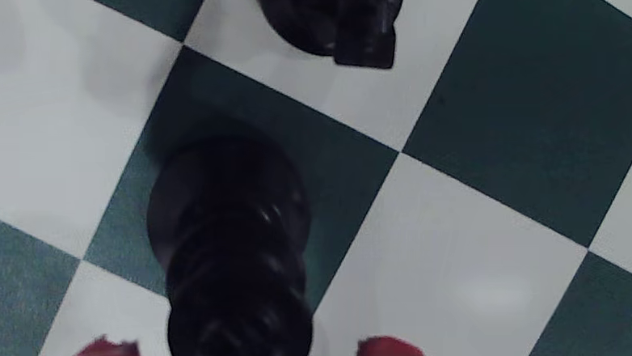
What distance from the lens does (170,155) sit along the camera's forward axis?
0.497 ft

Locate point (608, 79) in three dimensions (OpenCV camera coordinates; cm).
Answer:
(4.8, -1.6, 15.7)

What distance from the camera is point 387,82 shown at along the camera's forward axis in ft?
0.501

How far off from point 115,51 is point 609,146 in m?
0.081

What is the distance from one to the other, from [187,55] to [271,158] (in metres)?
0.021

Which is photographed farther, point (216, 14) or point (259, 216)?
point (216, 14)

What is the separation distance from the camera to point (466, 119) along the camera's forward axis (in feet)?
0.510

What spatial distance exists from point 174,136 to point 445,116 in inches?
1.65

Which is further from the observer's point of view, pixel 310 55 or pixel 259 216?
pixel 310 55

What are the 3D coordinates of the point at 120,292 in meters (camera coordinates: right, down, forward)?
(-0.031, 0.018, 0.155)

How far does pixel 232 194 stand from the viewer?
0.128m

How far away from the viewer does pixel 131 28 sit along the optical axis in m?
0.146

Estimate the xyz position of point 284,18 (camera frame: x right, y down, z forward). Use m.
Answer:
(-0.005, -0.023, 0.143)

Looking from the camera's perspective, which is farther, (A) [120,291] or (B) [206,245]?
(A) [120,291]

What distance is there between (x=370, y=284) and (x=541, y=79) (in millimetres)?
43

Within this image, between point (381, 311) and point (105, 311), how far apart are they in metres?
0.044

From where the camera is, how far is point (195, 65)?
149 mm

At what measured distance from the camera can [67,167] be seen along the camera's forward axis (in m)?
0.150

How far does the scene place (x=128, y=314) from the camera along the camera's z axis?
0.513 feet

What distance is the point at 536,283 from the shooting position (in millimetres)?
163

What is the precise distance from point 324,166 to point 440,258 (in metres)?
0.025
